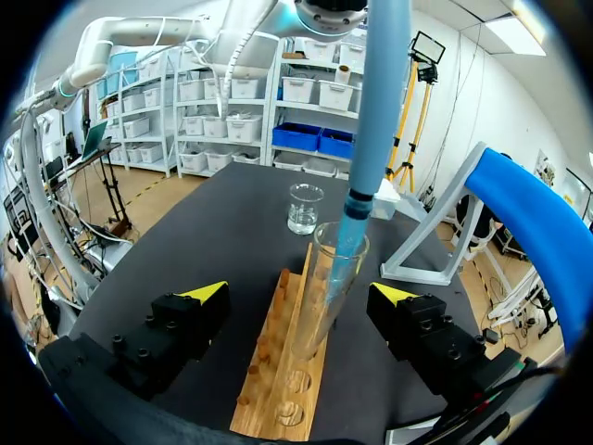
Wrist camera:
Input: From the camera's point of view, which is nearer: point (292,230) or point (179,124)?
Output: point (292,230)
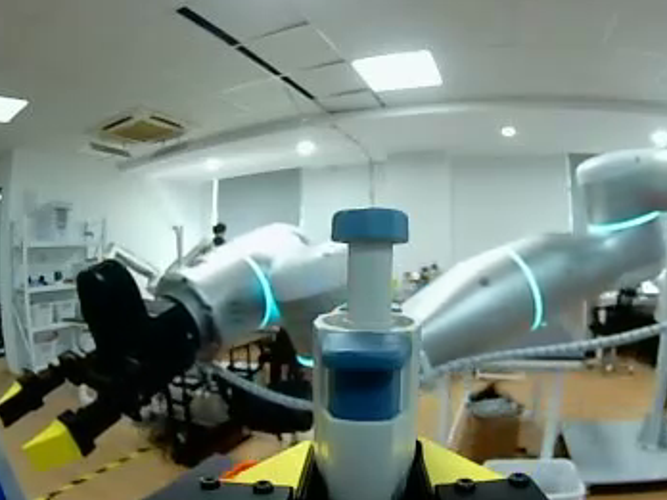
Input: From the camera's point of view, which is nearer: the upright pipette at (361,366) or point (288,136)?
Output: the upright pipette at (361,366)
